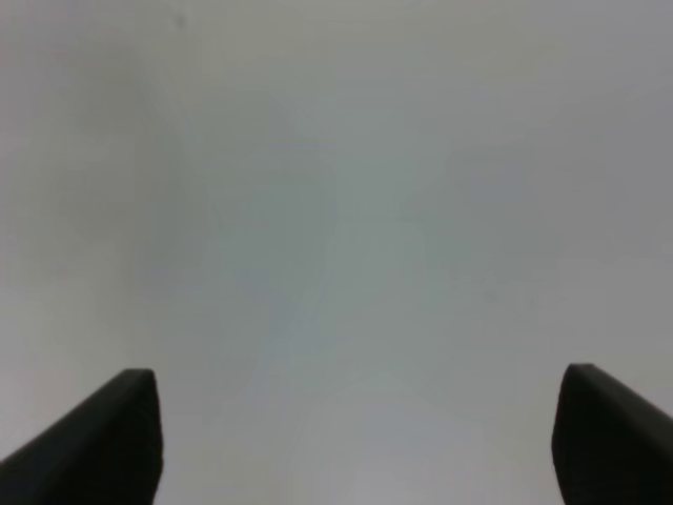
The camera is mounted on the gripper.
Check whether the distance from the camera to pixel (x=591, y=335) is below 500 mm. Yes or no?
Yes.
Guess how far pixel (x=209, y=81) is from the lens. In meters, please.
Around 0.314 m.
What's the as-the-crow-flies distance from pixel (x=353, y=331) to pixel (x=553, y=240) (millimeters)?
They're about 100 mm apart.
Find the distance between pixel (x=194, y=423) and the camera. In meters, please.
The camera is 0.301 m from pixel (x=194, y=423).
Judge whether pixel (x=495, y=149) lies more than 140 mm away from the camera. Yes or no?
Yes.
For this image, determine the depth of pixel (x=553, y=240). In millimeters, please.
291 mm from the camera.
